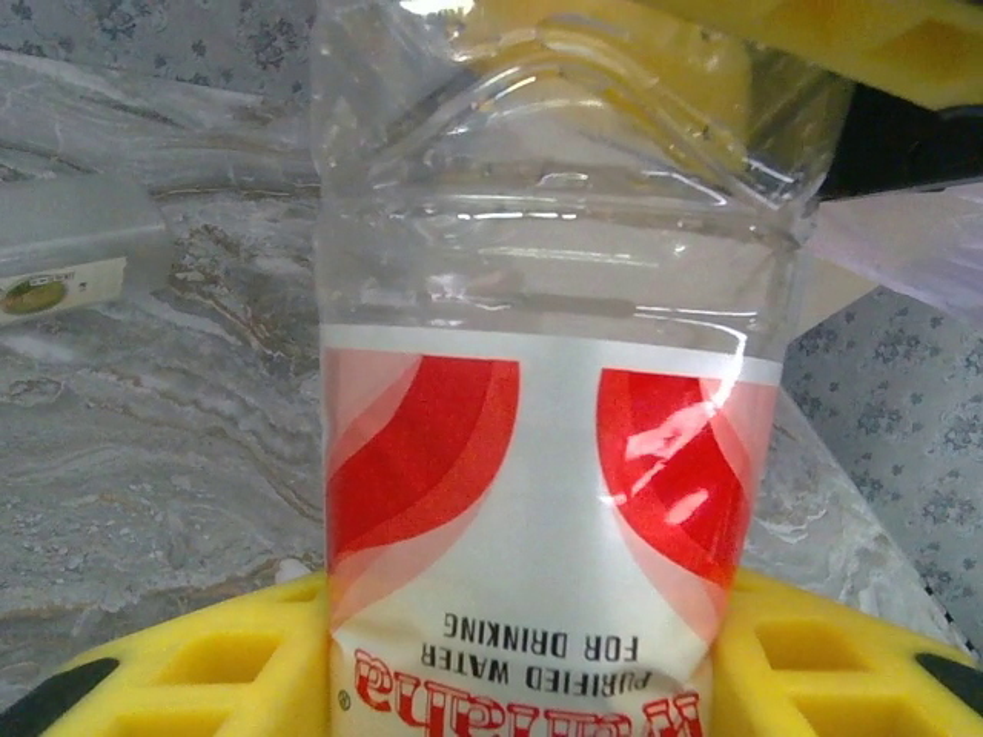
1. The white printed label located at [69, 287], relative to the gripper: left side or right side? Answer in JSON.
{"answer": "left"}
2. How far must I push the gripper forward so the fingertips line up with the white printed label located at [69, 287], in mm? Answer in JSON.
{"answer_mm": 223}
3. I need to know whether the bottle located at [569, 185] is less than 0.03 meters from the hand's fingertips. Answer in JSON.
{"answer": false}
